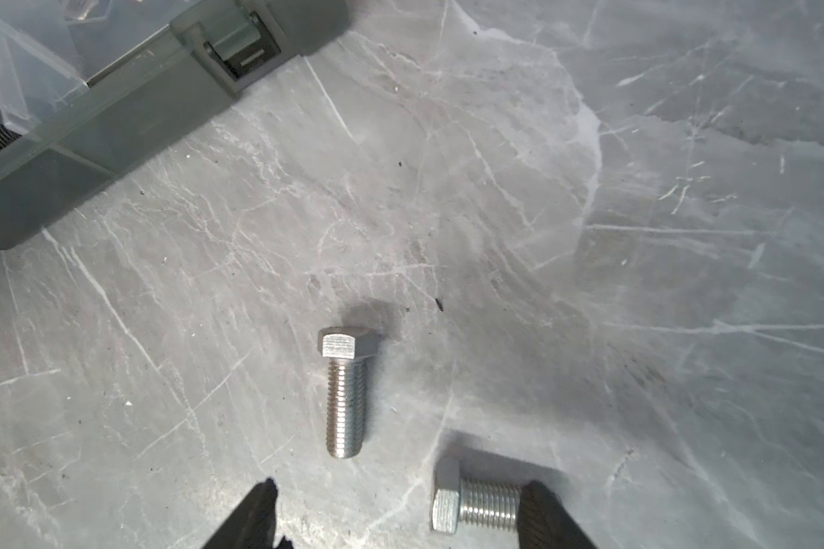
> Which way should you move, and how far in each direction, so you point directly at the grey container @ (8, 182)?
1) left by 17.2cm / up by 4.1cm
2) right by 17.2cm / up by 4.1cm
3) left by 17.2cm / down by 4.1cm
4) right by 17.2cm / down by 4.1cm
1) left by 17.2cm / up by 4.1cm
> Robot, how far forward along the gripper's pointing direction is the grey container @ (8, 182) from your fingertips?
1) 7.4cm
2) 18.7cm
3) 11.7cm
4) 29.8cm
3) 11.7cm
